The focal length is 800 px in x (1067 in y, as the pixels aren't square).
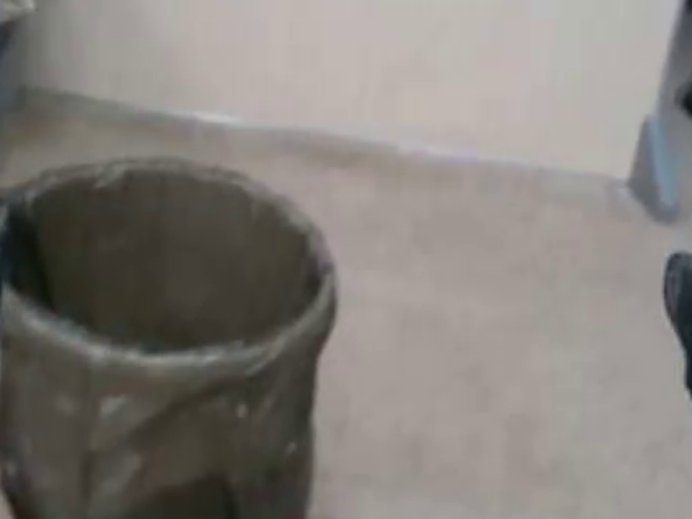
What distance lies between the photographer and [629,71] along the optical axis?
1498 mm

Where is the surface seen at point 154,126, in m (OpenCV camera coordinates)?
(-0.346, -0.179, 1.428)

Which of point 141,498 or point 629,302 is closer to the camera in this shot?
point 141,498

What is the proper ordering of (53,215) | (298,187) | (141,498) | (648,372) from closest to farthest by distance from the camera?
(141,498)
(53,215)
(648,372)
(298,187)

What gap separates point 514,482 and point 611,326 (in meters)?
0.361

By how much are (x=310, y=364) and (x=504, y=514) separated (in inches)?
13.92

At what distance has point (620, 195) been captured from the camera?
4.964ft

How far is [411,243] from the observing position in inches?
48.03

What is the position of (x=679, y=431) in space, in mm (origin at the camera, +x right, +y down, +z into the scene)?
(376, 147, 966)

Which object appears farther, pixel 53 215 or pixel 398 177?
pixel 398 177

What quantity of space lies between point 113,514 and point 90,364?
0.260ft

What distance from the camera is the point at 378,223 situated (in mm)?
1261

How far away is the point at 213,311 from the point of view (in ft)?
2.199

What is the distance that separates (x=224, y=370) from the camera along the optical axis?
459 mm

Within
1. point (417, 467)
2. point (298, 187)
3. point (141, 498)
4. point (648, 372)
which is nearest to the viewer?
point (141, 498)

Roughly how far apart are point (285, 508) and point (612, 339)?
0.697 meters

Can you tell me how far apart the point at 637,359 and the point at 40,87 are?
1.063 meters

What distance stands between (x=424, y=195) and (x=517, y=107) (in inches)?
10.24

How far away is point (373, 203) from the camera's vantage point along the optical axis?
1.311 metres

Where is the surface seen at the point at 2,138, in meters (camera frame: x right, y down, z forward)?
(-0.573, -0.152, 1.287)

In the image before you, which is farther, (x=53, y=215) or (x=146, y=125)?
(x=146, y=125)

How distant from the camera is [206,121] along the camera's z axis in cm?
147.3

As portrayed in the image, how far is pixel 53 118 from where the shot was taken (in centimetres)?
137.9
